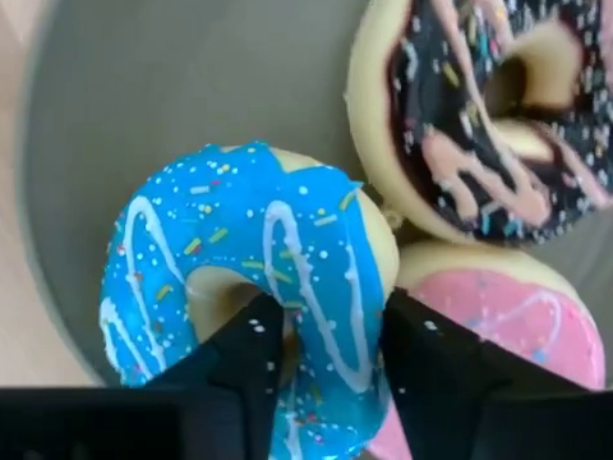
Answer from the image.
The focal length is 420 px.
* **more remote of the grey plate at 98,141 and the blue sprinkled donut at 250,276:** grey plate
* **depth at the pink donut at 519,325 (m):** 0.112
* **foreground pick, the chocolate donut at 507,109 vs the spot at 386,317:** spot at 386,317
